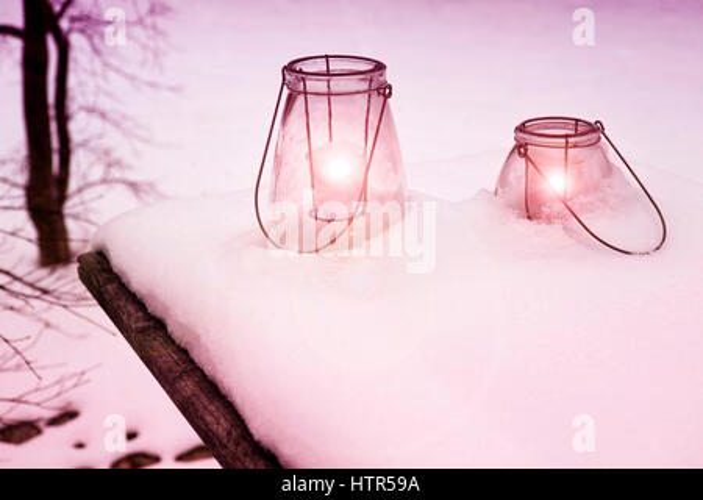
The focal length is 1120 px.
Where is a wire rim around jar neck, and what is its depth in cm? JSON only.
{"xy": [335, 75], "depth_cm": 103.2}
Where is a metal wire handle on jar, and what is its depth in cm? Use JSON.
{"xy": [364, 185], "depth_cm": 104.0}
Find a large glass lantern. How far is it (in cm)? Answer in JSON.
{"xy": [330, 152], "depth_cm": 107.0}
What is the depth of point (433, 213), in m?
1.14
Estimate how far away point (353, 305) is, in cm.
96.2
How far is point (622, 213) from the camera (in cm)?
107.6
